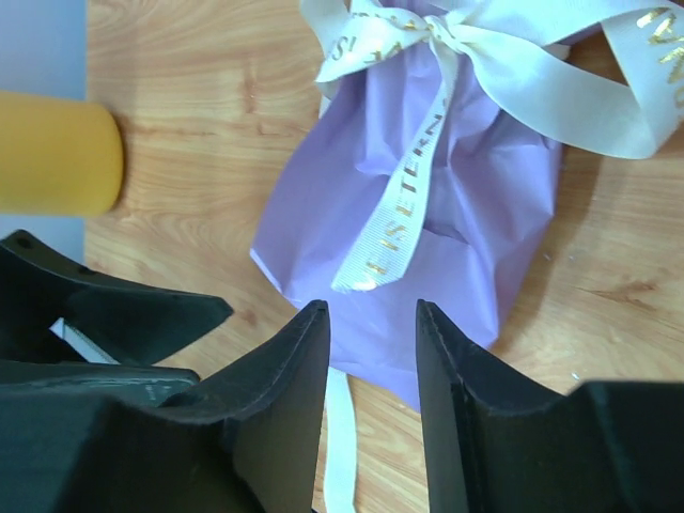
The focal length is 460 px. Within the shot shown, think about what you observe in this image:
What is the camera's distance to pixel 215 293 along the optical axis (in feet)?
1.29

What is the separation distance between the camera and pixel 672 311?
168 millimetres

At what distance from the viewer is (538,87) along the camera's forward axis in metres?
0.15

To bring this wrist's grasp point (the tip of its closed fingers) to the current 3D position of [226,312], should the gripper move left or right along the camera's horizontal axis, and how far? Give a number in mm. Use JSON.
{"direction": "left", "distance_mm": 68}

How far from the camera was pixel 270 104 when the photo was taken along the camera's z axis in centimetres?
32.6

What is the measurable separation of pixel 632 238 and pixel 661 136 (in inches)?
1.88

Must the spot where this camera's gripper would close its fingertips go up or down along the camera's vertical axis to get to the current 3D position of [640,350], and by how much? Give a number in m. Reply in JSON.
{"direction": "down", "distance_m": 0.021}

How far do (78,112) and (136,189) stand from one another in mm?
90

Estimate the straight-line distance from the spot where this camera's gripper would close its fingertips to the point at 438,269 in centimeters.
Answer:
6.1

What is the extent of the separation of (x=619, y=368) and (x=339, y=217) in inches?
5.41

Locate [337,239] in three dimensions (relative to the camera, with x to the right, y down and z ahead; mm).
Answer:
(-2, -8, 212)

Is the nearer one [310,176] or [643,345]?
[643,345]

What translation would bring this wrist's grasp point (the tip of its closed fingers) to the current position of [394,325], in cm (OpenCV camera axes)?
(2.0, 1.4, 5.8)

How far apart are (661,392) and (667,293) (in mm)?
172

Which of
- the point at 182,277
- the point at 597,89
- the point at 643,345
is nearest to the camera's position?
the point at 597,89

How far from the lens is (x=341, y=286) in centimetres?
20.1

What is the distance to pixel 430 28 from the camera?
164mm

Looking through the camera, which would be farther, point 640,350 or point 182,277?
point 182,277

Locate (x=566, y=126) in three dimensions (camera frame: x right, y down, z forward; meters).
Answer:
(0.079, -0.046, 0.155)

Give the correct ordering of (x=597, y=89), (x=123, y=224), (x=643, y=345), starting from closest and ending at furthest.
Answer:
(x=597, y=89)
(x=643, y=345)
(x=123, y=224)

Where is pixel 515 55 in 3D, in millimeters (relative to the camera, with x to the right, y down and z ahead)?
(59, -68, 150)

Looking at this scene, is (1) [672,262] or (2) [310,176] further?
(2) [310,176]

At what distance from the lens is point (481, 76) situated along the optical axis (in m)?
0.15

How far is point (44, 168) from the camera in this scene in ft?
1.44

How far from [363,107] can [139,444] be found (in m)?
0.20

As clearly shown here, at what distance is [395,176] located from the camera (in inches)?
7.32

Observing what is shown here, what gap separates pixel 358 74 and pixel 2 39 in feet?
1.73
